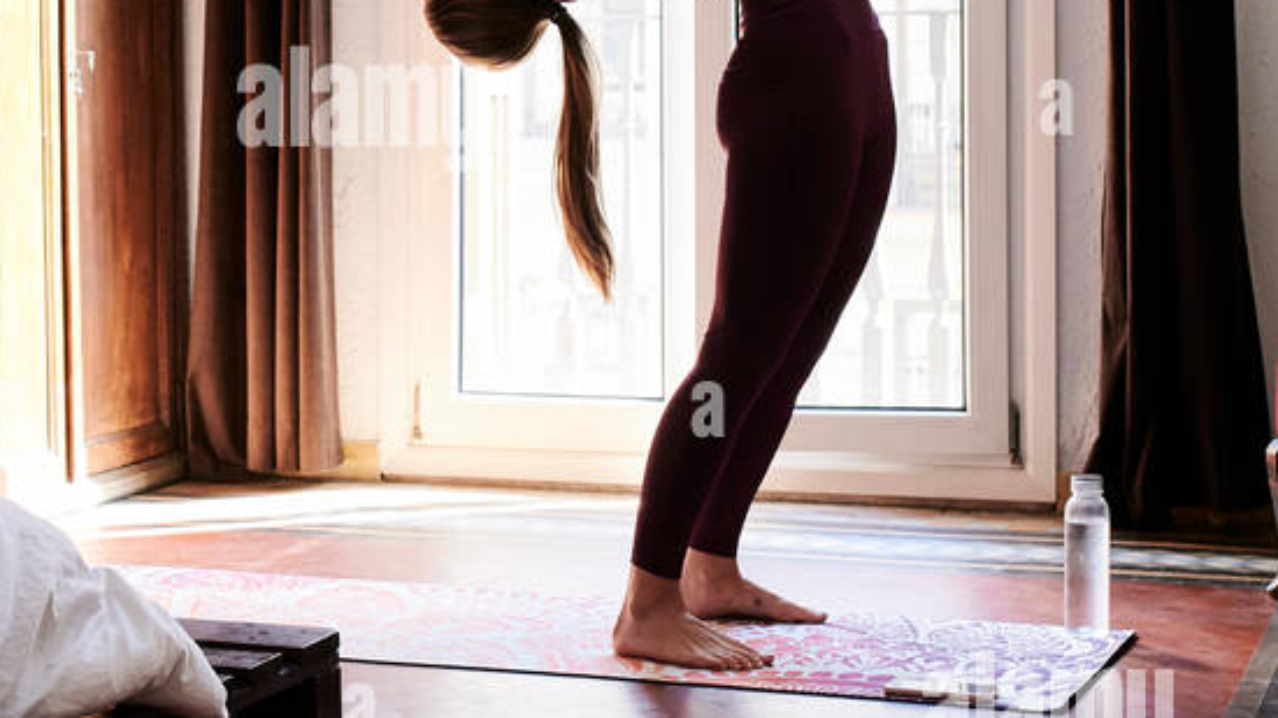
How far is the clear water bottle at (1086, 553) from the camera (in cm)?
427.3
